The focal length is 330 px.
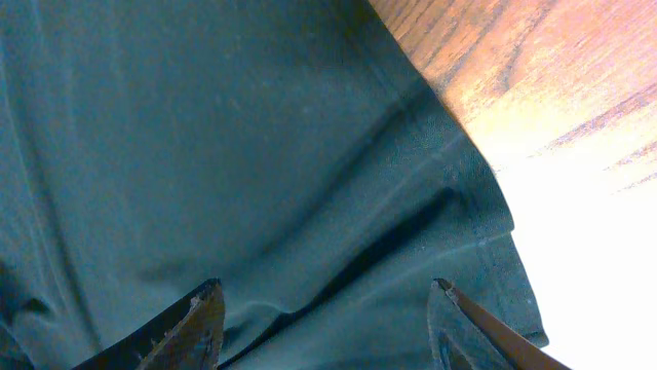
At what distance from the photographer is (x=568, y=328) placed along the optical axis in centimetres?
18.5

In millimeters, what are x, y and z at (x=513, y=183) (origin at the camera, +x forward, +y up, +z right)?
(176, 0, 100)

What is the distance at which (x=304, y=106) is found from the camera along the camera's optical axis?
0.20 m

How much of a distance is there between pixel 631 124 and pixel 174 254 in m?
0.29

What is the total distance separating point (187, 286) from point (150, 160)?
4.04 inches

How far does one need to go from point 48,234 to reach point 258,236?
0.20m

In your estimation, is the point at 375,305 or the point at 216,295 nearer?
the point at 216,295

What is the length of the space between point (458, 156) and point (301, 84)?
0.10 metres

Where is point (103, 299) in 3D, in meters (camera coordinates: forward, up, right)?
(0.296, -0.104, -0.200)

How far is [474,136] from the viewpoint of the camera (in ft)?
0.58

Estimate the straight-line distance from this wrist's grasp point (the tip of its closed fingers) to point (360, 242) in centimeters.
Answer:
11.6

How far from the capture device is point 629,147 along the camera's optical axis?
157mm

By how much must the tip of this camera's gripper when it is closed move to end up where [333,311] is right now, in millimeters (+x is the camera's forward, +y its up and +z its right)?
(133, -53, 6)

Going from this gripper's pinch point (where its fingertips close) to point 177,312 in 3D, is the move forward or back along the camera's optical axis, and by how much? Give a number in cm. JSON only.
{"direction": "back", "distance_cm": 2.1}

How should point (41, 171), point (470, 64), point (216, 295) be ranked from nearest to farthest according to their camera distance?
point (216, 295), point (470, 64), point (41, 171)

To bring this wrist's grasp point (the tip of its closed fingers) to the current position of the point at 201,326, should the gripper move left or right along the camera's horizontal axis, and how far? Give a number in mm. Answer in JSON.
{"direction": "left", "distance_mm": 31}

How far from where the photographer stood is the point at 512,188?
177 mm

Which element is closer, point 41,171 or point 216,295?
point 216,295

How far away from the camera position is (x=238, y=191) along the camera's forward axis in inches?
9.02

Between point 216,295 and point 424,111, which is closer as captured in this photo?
point 216,295

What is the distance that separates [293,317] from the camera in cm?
23.7

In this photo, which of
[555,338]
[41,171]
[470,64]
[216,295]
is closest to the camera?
[216,295]

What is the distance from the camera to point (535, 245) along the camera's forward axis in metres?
0.18

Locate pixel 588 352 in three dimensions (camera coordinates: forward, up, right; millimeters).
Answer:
(185, -95, 148)

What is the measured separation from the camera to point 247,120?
0.700 ft

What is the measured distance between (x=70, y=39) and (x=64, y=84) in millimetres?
33

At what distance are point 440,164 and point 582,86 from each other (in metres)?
0.07
